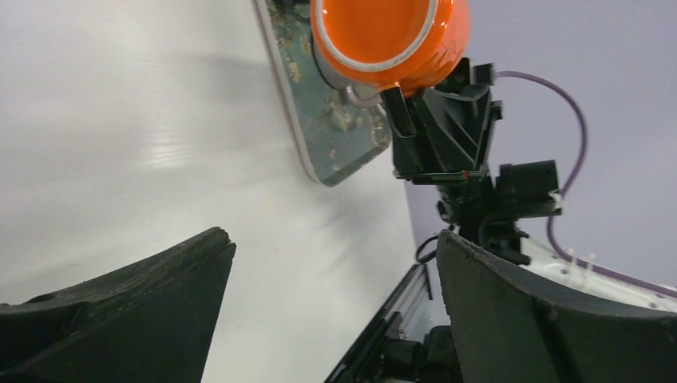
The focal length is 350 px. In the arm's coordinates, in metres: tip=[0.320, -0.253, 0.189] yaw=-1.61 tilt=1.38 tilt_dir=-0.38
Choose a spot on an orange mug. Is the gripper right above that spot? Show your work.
Orange mug: pixel (391, 43)
Going straight down, the gripper lands at: (116, 255)
Gap right in the image: about 0.028 m
Gap up in the image: about 0.110 m
Image right, in the arm's axes = (cos(yaw), sin(yaw)) = (cos(-1.61), sin(-1.61)) = (-0.039, -0.999)
Image up, in the arm's axes = (-sin(yaw), cos(yaw)) = (0.999, -0.039)
Move = gap right * image right + gap up * image up = 0.028 * (-0.039, -0.999) + 0.110 * (0.999, -0.039) = (0.109, -0.032) m
New position = tip + move = (0.320, -0.253) + (0.109, -0.032) = (0.429, -0.285) m
Length of the move = sqrt(0.109^2 + (-0.032)^2) = 0.114 m
Lined up (within 0.02 m)? 0.114 >= 0.02, so no
